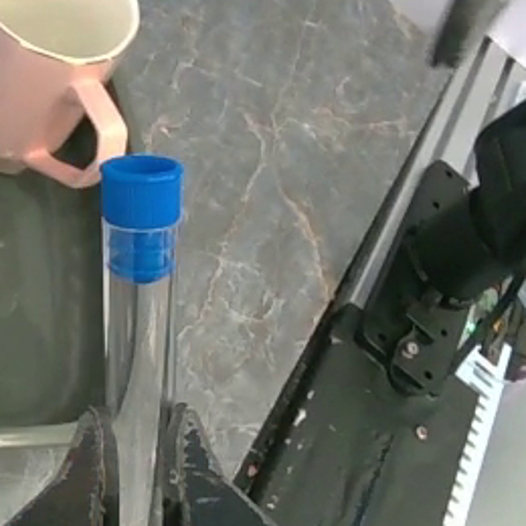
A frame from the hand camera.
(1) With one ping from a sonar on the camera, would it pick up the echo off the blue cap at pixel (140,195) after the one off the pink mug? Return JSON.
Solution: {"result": "no"}
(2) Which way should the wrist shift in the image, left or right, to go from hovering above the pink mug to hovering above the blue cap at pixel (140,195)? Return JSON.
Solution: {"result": "right"}
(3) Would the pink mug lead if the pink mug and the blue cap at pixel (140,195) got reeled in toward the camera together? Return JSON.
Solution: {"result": "no"}
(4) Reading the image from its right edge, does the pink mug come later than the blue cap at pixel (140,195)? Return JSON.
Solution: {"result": "yes"}
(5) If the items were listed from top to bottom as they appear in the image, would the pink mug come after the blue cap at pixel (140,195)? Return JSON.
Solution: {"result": "no"}
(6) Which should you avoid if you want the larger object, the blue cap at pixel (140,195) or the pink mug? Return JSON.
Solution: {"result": "the blue cap"}
